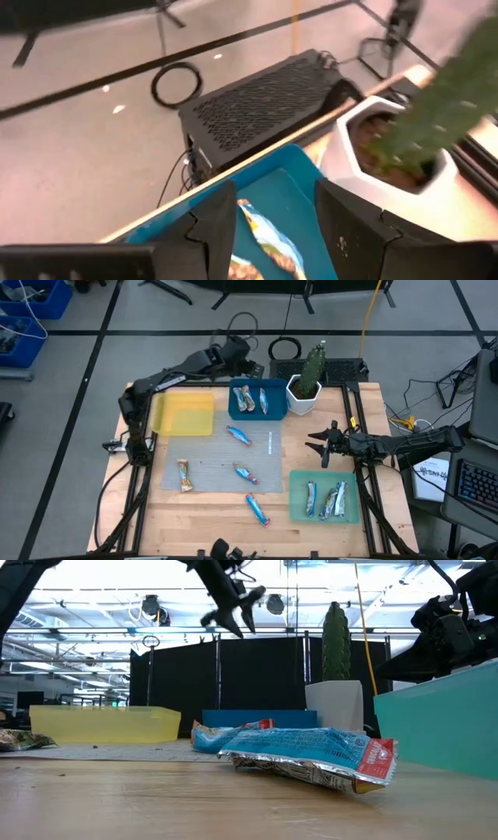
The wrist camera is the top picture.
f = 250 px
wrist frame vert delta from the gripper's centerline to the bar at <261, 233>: 17.3 centimeters down
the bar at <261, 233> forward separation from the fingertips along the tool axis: 17.8 centimeters
